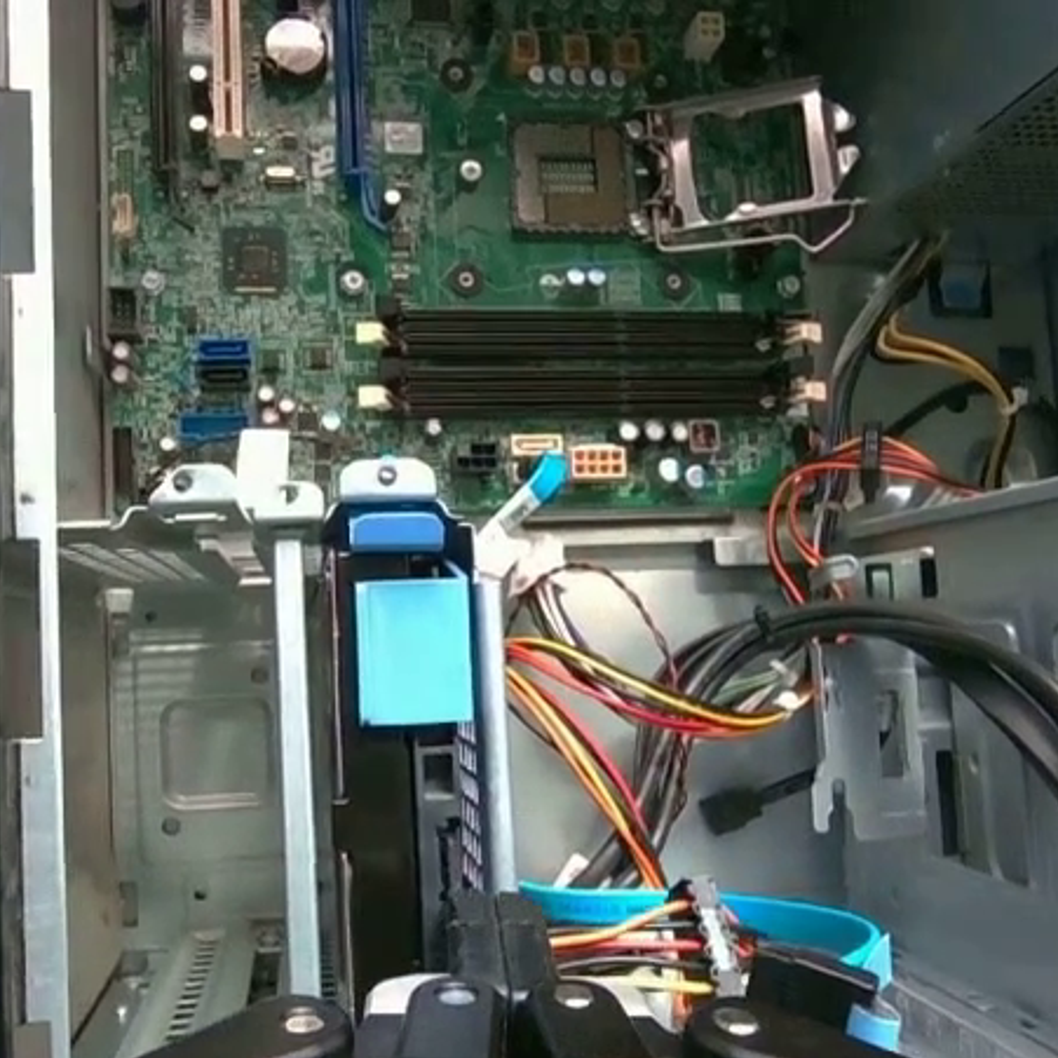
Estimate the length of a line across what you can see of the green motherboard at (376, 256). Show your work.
Actual size: about 24.0 cm
Edge pixels: (109, 256), (798, 256)
Size in the image = 798 - 109 = 689 px
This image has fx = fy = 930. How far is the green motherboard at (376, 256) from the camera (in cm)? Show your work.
Distance = focal length * actual size / size in the image = 930 * 24.0 / 689 = 32.4 cm
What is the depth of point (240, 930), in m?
0.297
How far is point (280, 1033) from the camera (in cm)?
10.1
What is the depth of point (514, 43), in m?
0.320
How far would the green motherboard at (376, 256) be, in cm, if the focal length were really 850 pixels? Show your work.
Distance = focal length * actual size / size in the image = 850 * 24.0 / 689 = 29.6 cm
